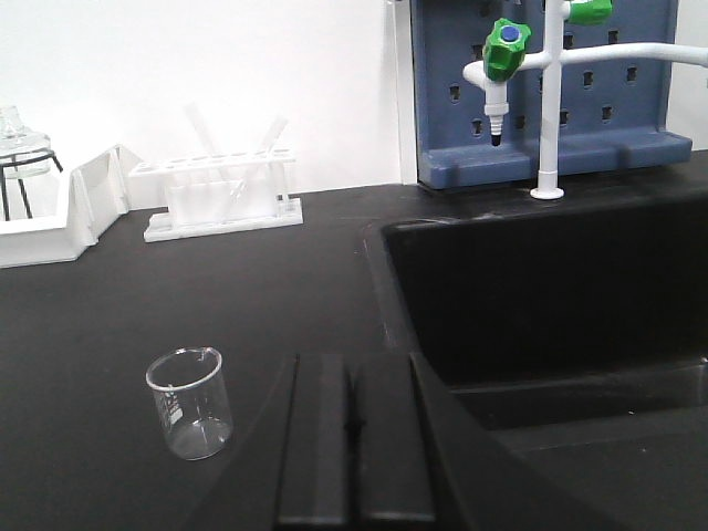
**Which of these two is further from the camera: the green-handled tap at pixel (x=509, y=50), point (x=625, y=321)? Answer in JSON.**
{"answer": "point (x=625, y=321)"}

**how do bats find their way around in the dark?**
mostly by echolocation

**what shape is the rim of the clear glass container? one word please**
round

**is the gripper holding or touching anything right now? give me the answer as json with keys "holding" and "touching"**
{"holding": null, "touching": null}

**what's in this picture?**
a dark lab bench with a clear glass beaker, a black sink with a white tap, a blue pegboard and some white racks at the back, with the gripper's dark fingers at the bottom.

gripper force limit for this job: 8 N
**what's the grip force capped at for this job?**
the grip force is capped at 8 N.

